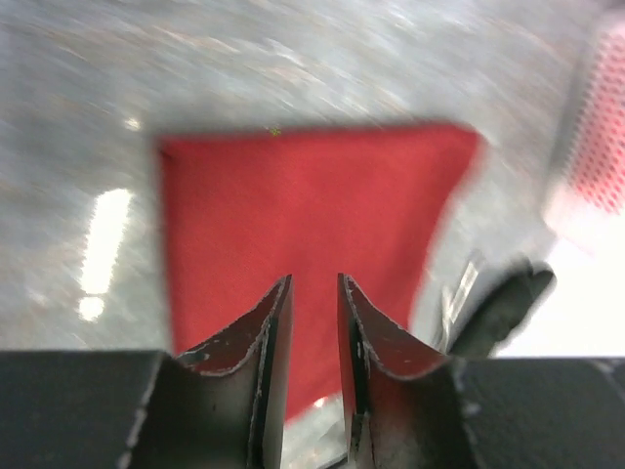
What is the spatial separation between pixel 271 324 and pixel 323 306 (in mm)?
199

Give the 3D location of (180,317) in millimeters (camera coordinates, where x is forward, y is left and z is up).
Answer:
(211, 76, -45)

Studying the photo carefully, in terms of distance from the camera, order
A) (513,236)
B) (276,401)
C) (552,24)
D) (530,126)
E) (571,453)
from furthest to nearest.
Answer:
(513,236)
(530,126)
(552,24)
(276,401)
(571,453)

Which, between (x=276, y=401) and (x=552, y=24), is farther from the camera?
(x=552, y=24)

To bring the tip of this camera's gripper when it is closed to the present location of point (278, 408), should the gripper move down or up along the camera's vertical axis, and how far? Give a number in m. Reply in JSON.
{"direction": "down", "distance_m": 0.032}

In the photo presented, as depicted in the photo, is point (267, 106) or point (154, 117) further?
point (267, 106)

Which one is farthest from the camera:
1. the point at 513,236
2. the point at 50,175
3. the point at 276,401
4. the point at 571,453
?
the point at 513,236

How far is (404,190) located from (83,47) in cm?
22.6

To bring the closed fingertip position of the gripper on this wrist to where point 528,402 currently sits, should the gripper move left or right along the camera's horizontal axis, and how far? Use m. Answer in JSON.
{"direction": "right", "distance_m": 0.019}

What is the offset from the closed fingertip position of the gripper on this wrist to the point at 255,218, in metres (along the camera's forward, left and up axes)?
(0.066, 0.033, 0.029)

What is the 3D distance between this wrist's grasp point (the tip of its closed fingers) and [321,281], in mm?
131

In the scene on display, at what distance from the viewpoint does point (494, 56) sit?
0.989 feet

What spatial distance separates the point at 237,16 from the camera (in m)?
0.161

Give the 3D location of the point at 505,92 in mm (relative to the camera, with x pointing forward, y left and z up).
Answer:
(337, -166, 128)

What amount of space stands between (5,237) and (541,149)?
50.4 centimetres

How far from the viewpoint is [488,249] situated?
1.581 ft

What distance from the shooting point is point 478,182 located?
378mm

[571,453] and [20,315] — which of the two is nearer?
[571,453]

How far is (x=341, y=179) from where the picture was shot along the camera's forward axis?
0.810 ft

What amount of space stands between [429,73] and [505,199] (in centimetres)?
24.7

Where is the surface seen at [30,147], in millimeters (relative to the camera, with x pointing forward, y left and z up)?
(135, 102, 32)

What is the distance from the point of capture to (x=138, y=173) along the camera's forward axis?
163 mm

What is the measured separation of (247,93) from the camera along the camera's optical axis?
180 mm

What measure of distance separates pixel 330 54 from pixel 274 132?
0.051m

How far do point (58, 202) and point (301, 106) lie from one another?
121mm

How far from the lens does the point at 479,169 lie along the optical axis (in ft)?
1.205

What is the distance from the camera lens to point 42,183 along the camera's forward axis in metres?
0.142
